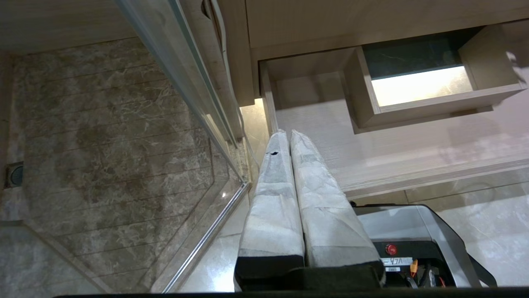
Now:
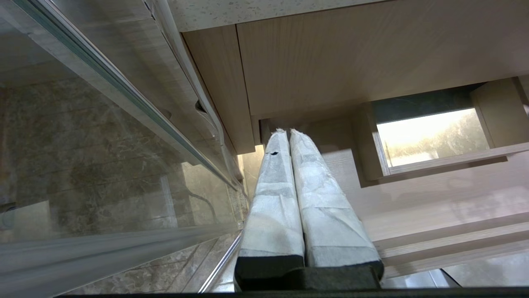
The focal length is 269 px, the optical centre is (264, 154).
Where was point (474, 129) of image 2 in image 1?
[462, 83]
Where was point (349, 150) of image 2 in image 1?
[344, 101]
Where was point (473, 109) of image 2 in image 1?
[462, 66]
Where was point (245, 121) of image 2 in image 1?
[245, 55]
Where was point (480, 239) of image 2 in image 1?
[464, 170]
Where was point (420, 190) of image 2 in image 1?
[410, 136]
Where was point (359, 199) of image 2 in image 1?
[352, 145]
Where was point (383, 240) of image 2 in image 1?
[375, 181]
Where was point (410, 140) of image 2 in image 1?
[401, 93]
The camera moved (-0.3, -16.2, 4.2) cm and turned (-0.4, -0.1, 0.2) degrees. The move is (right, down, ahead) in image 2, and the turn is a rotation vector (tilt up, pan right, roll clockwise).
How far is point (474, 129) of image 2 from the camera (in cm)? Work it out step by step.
Match in image 1: (462, 83)
Lens distortion: small
Without the rotation = (462, 83) rotated by (0.4, 0.1, -0.2) degrees = (463, 80)
Shift in y = 80 - 129 = -49 px
Pixels from centre = 80 - 154 = -74 px
Depth = (focal length * move down - pixels from centre * move ahead) / shift = (269 * (-16.2) - (-74) * 4.2) / (-49) = (-4357.8 - (-310.8)) / (-49) = -4047 / (-49) = 82.6 cm
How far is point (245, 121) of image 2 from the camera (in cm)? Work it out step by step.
Match in image 1: (245, 55)
Lens distortion: small
Without the rotation = (245, 55) rotated by (0.4, 0.1, -0.2) degrees = (245, 53)
Shift in y = 53 - 121 = -68 px
Pixels from centre = 53 - 154 = -101 px
Depth = (focal length * move down - pixels from centre * move ahead) / shift = (269 * (-16.2) - (-101) * 4.2) / (-68) = (-4357.8 - (-424.2)) / (-68) = -3933.6 / (-68) = 57.8 cm
